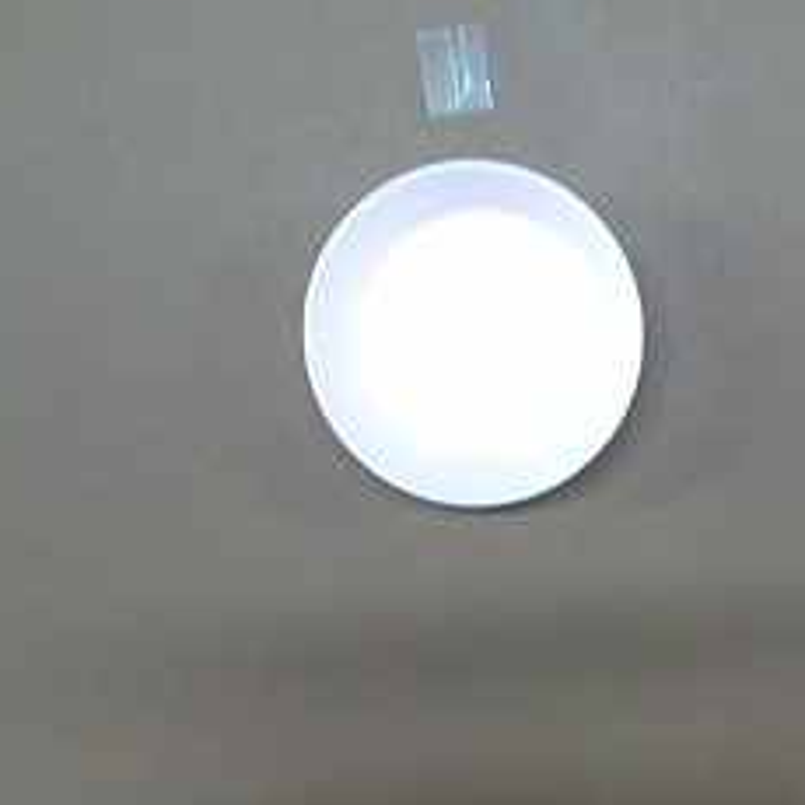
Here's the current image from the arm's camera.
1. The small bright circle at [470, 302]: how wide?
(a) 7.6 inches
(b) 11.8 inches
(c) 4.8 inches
(c)
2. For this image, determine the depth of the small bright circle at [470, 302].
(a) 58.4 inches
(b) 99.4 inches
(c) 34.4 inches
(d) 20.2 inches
(d)
